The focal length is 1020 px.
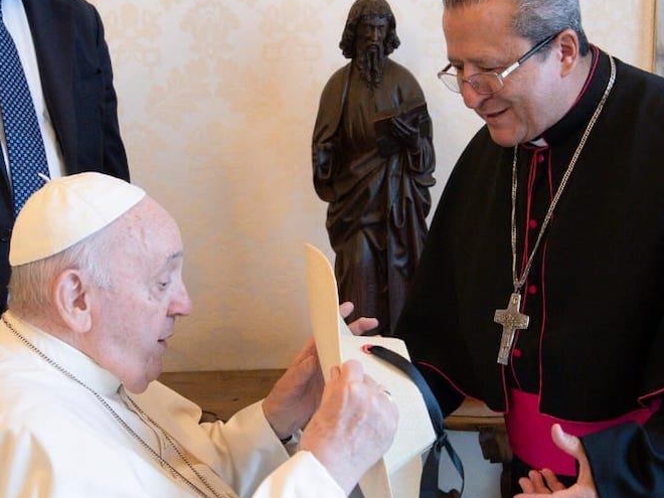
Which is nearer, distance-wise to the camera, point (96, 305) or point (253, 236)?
point (96, 305)

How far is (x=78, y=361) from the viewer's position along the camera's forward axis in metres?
1.89

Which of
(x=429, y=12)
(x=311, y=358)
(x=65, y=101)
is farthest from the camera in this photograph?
(x=429, y=12)

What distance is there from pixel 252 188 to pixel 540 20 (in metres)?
1.87

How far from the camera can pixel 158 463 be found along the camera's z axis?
80.9 inches

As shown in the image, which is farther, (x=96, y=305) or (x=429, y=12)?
(x=429, y=12)

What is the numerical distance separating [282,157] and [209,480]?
1.68m

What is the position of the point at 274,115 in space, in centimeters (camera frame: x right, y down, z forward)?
(-20, -46, 358)

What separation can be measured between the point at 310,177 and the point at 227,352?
2.33 feet

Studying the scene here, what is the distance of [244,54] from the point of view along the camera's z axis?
3543 mm

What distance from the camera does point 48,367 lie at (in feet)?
6.09

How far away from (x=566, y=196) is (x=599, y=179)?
8 cm

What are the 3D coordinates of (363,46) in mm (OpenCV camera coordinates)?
(93, -590, 3001)

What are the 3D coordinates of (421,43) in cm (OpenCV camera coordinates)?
(30, -70, 350)

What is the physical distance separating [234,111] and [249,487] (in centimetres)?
165

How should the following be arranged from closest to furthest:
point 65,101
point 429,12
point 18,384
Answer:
point 18,384 → point 65,101 → point 429,12

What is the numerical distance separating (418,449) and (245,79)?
2045mm

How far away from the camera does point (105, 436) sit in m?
1.80

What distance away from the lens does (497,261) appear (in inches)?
86.6

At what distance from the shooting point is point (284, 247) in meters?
3.66

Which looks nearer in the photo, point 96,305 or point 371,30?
point 96,305

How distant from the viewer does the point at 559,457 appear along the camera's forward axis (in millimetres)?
2012

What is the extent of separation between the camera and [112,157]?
9.53ft
